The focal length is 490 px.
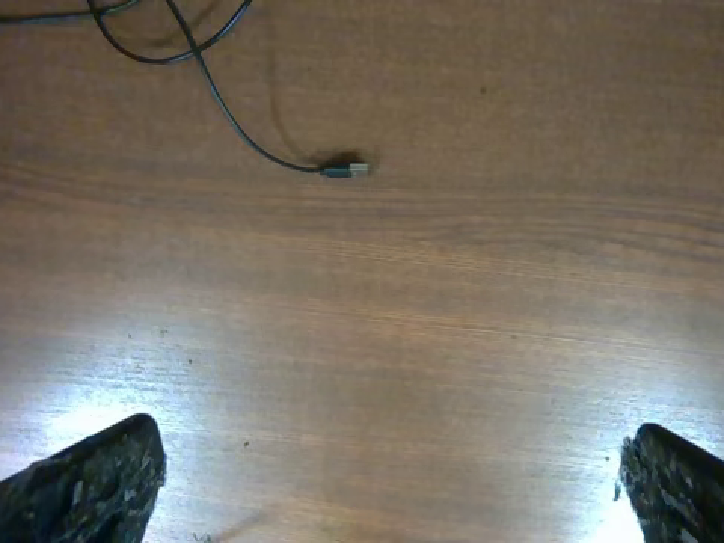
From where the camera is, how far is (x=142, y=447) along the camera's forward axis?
91mm

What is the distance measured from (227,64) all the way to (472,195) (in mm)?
194

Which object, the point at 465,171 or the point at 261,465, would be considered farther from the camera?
the point at 261,465

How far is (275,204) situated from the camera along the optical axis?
361mm

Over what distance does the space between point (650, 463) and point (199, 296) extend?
346 mm

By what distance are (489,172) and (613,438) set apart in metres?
0.223

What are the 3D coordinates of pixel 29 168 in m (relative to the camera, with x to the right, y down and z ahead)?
(-0.246, -0.077, 0.384)

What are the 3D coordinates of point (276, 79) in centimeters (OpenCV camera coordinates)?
(-5.8, -13.3, 34.5)

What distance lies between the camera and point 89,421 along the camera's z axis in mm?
420

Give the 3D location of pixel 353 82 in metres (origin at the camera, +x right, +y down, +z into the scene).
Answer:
(-0.005, -0.130, 0.337)

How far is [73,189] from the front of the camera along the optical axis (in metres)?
0.382

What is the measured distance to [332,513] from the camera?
40.5 centimetres

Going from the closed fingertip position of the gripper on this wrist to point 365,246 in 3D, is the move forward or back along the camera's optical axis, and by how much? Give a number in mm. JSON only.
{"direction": "forward", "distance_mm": 263}

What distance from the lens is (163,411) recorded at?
0.408 meters

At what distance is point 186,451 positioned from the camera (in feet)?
1.355

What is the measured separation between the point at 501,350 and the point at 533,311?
0.038 metres

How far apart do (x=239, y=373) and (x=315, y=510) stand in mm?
132

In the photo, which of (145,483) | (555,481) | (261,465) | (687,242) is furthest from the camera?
(261,465)

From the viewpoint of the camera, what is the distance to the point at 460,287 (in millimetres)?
353

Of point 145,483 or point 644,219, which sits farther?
point 644,219

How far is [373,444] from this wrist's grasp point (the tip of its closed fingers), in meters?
0.310

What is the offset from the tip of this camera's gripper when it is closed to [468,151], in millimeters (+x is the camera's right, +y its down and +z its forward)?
(66, -117, 239)

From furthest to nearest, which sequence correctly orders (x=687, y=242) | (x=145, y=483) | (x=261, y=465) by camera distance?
(x=261, y=465)
(x=687, y=242)
(x=145, y=483)

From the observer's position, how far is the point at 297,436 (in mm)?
396

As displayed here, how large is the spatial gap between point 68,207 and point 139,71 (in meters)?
0.115

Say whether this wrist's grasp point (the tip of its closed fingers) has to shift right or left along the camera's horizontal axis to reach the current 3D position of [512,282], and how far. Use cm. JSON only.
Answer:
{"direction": "right", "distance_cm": 10.1}

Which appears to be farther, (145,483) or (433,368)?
(433,368)
